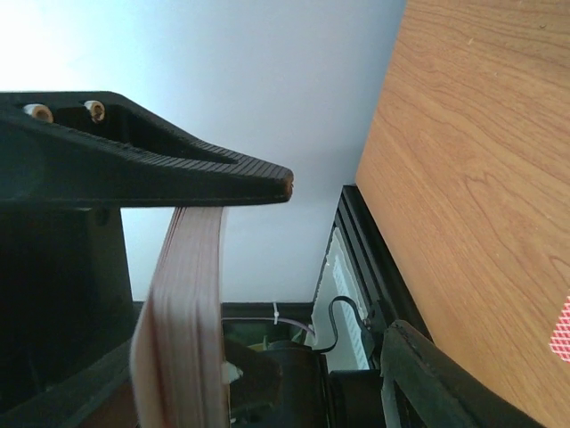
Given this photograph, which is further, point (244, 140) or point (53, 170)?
point (244, 140)

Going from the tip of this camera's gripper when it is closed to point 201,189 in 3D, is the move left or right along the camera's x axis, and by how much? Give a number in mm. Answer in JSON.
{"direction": "left", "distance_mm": 20}

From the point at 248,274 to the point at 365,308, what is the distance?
27.6 cm

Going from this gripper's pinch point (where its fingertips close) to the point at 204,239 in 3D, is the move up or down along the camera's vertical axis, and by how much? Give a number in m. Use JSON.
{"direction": "up", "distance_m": 0.029}

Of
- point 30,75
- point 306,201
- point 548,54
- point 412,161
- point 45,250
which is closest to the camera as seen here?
point 45,250

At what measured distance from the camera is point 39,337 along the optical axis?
0.105 meters

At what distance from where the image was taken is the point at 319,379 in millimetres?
294

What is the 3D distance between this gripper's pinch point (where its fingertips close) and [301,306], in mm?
625

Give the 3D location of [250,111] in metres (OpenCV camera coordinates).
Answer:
(-0.046, -0.134, 0.459)

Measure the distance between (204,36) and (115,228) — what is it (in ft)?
1.109

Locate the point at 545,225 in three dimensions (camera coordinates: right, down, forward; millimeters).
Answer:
(137, 6, 182)

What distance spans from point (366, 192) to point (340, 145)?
10.2cm

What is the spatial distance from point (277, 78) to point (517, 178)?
31.3 centimetres

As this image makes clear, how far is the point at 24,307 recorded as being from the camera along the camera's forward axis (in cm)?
9.9

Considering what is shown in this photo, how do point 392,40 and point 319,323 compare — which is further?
point 319,323

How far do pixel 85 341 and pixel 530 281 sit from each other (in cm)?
21.7

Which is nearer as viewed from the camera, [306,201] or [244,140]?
[244,140]

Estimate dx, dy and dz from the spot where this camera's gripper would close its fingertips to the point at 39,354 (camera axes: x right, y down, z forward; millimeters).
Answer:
(-75, 9, 9)

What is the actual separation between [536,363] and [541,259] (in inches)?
2.16

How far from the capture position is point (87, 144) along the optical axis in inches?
2.94

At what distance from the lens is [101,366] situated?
0.062 meters

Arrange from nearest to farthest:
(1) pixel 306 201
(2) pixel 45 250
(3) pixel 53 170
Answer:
(3) pixel 53 170, (2) pixel 45 250, (1) pixel 306 201

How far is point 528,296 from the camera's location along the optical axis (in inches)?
7.49

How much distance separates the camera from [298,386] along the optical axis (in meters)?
0.279

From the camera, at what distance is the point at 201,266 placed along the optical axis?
6.4 cm

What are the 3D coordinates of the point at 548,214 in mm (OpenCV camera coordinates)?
(138, 1, 181)

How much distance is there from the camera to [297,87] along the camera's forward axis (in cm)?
44.6
